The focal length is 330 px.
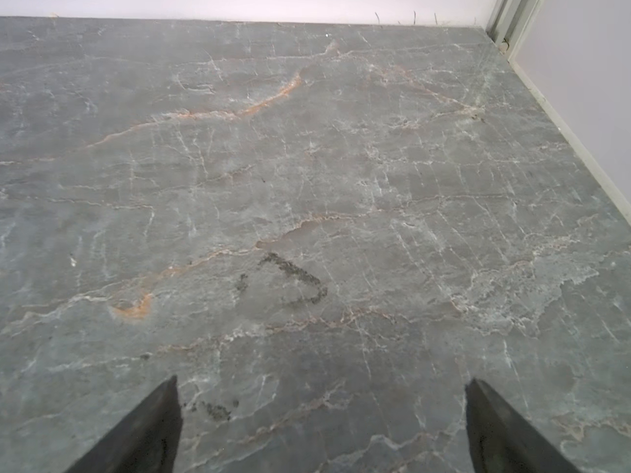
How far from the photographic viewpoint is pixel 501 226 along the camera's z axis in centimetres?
21.1

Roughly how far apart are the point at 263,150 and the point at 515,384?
199 millimetres

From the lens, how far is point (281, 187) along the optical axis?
0.722 ft

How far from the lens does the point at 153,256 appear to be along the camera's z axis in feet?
0.62

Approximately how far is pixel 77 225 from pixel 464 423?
22.8 centimetres

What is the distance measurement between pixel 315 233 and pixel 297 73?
16.8cm

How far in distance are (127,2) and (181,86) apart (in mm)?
172

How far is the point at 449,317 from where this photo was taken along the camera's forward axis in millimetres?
177

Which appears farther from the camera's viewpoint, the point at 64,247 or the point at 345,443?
the point at 64,247

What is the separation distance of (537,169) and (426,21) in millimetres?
256

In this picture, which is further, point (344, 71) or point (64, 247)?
point (344, 71)

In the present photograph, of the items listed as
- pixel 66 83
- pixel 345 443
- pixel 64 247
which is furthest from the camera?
pixel 66 83

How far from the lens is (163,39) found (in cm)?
31.6

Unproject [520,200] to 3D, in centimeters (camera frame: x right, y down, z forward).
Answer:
(14.1, -2.4, 22.4)

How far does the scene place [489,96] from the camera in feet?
0.95

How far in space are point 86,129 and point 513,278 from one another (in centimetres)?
30.5

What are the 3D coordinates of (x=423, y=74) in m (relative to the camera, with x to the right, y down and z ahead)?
(0.103, -0.145, 0.303)

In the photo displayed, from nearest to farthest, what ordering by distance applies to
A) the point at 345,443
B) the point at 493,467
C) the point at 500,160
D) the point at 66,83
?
the point at 493,467, the point at 345,443, the point at 500,160, the point at 66,83

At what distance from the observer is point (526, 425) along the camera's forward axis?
0.08 metres

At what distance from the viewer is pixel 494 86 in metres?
0.30

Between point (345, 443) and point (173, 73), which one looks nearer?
point (345, 443)

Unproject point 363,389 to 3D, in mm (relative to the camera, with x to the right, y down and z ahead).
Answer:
(23, 66, 157)

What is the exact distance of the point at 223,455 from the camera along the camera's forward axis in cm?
14.2
